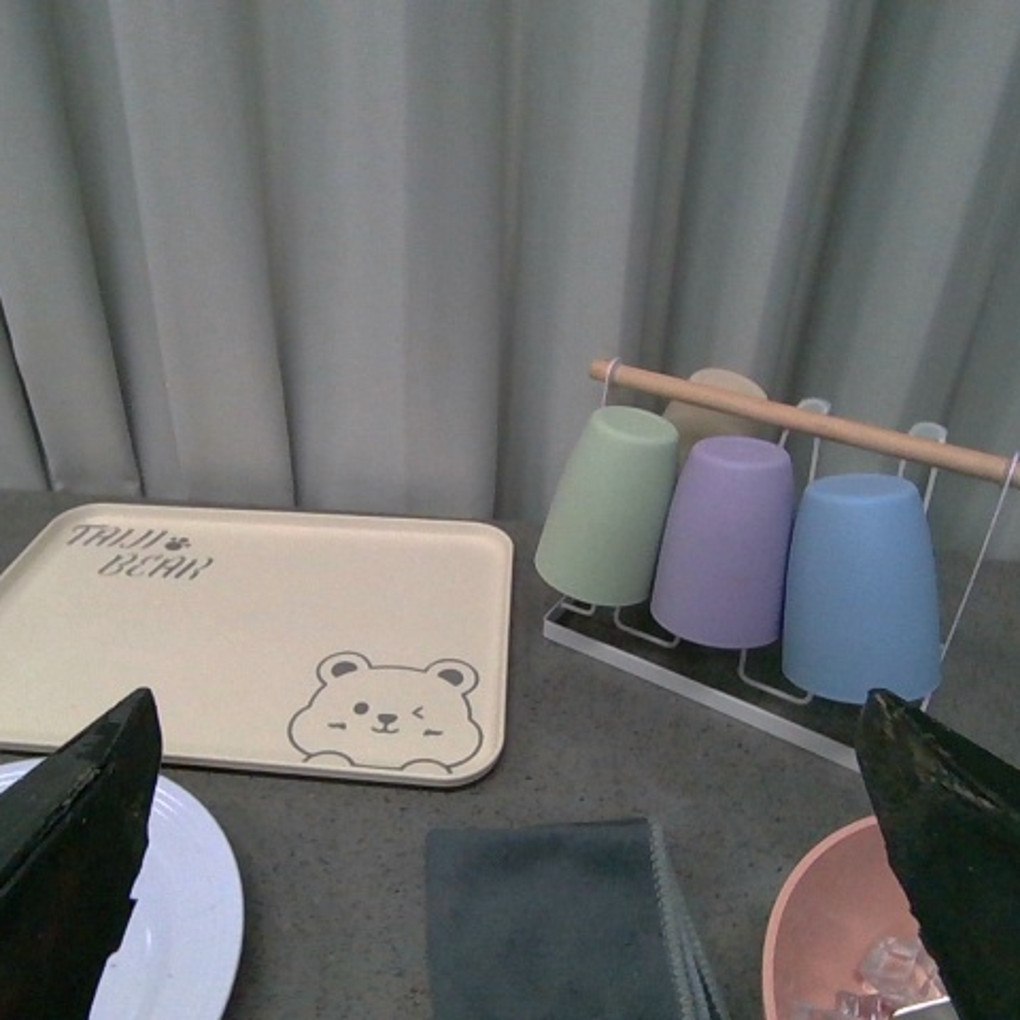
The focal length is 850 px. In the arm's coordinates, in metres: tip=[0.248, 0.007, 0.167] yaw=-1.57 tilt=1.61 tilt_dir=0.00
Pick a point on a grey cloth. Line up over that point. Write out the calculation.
Grey cloth: pixel (551, 919)
Going straight down, the gripper lands: below the picture
Offset right in the picture ≈ 0.043 m
Offset up in the picture ≈ 0.178 m
Picture right, in the arm's axes = (cos(yaw), sin(yaw)) = (cos(-1.57), sin(-1.57)) = (0.001, -1.000)
Picture up, in the arm's axes = (-sin(yaw), cos(yaw)) = (1.000, 0.001)
Move = offset right × picture right + offset up × picture up = 0.043 × (0.001, -1.000) + 0.178 × (1.000, 0.001) = (0.178, -0.043) m
Target = tip + move = (0.248, 0.007) + (0.178, -0.043) = (0.426, -0.036) m
Length of the move = √(0.178² + (-0.043)²) = 0.183 m
Lined up before moving (within 0.02 m)? 0.183 ≥ 0.02, so no
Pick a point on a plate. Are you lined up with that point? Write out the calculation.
Plate: pixel (173, 967)
Going straight down, the gripper lands: below the picture
Offset right in the picture ≈ -0.122 m
Offset up in the picture ≈ 0.149 m
Picture right, in the arm's axes = (cos(yaw), sin(yaw)) = (cos(-1.57), sin(-1.57)) = (0.001, -1.000)
Picture up, in the arm's axes = (-sin(yaw), cos(yaw)) = (1.000, 0.001)
Move = offset right × picture right + offset up × picture up = -0.122 × (0.001, -1.000) + 0.149 × (1.000, 0.001) = (0.149, 0.122) m
Target = tip + move = (0.248, 0.007) + (0.149, 0.122) = (0.397, 0.129) m
Length of the move = √(0.149² + 0.122²) = 0.193 m
Lined up (within 0.02 m)? 0.193 ≥ 0.02, so no
